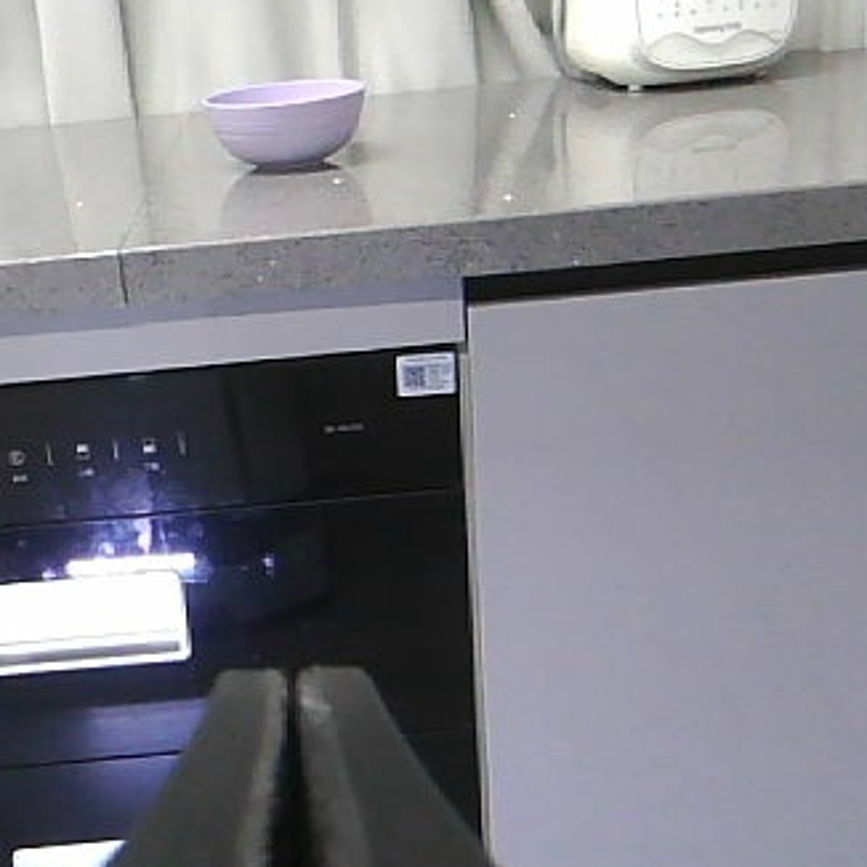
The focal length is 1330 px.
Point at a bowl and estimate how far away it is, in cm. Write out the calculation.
Position in the image: (291, 121)
Opposite edges: (211, 123), (357, 123)
Size in the image = 357 − 211 = 146 px
Actual size ≈ 11.7 cm
Distance from the camera = focal length × actual size ÷ size in the image = 1330 × 11.7 ÷ 146 = 106.6 cm
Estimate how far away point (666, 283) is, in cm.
89.1
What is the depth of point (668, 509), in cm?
95.1
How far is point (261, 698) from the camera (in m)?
0.11
